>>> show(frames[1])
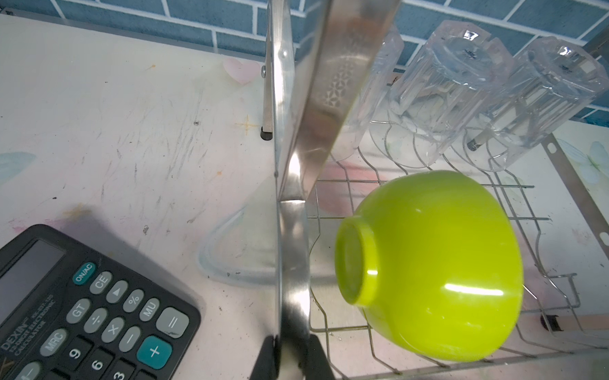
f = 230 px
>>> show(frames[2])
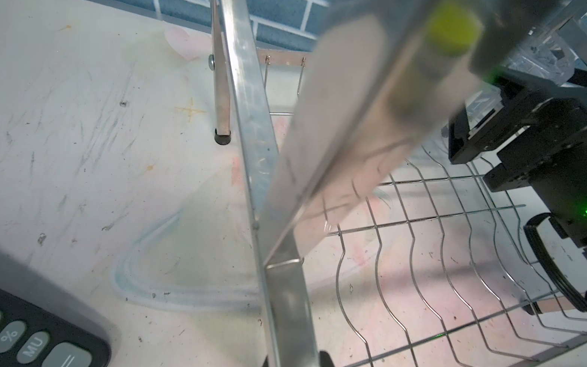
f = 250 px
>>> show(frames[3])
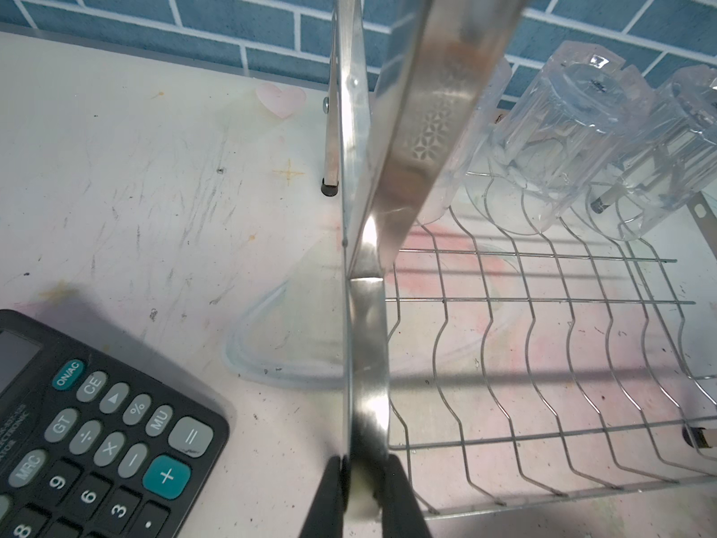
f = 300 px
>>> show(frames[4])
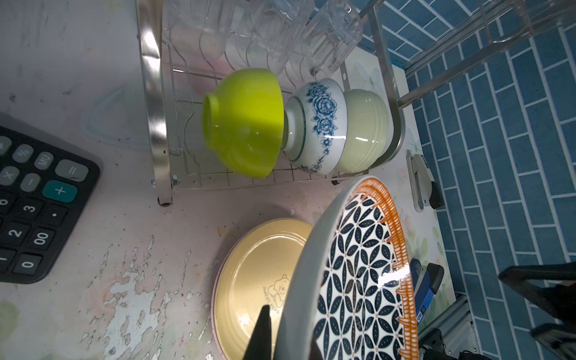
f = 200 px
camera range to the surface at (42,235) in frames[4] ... 0.190 m
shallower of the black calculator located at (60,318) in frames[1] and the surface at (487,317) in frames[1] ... the surface at (487,317) in frames[1]
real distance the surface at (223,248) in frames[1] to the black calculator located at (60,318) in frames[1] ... 0.126 m
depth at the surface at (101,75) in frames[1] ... 0.288 m
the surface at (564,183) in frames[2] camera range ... 0.157 m
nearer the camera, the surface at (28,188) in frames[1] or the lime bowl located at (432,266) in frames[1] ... the lime bowl located at (432,266) in frames[1]
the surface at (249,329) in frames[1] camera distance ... 0.195 m
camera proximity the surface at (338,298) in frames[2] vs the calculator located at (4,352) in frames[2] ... the calculator located at (4,352) in frames[2]
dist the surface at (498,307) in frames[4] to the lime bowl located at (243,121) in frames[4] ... 0.848 m
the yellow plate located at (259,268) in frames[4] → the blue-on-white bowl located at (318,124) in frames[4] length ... 0.200 m
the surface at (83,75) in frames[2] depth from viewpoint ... 0.266 m
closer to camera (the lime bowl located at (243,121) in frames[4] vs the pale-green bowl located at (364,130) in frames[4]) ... the lime bowl
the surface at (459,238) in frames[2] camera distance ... 0.286 m
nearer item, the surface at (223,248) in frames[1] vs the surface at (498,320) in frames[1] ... the surface at (498,320) in frames[1]
